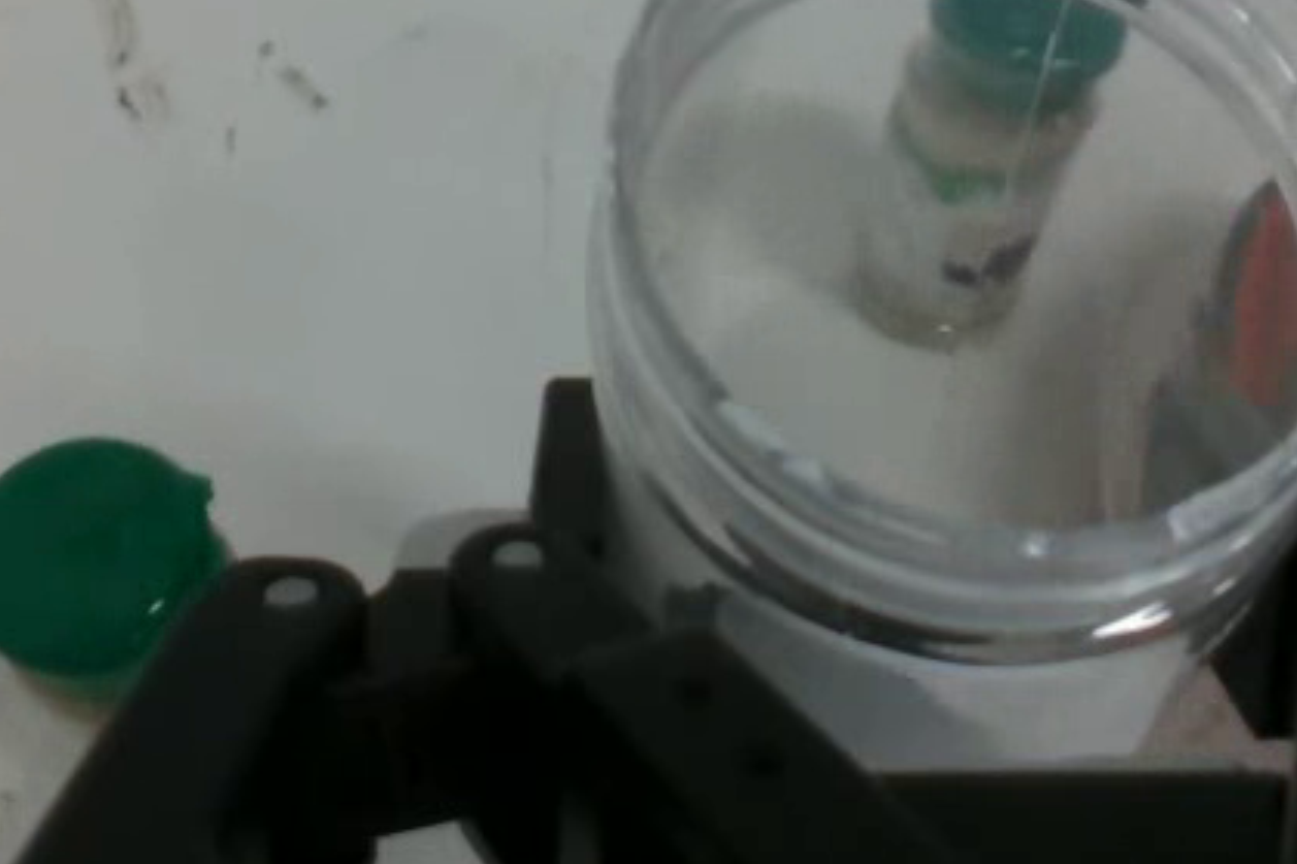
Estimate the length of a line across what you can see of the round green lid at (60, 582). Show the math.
Physical size ≈ 3.6 cm
Opposite edges: (2, 655), (163, 455)
Size in pixels = √((163 − 2)² + (655 − 455)²) = 257 px
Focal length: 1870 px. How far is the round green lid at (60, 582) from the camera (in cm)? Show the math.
Depth = focal length × physical size / size in pixels = 1870 × 3.6 / 257 = 26.2 cm
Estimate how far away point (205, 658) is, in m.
0.13
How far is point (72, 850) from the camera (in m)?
0.11
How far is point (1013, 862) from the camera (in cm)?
11.1
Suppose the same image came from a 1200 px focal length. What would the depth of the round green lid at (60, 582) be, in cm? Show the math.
Depth = focal length × physical size / size in pixels = 1200 × 3.6 / 257 = 16.8 cm
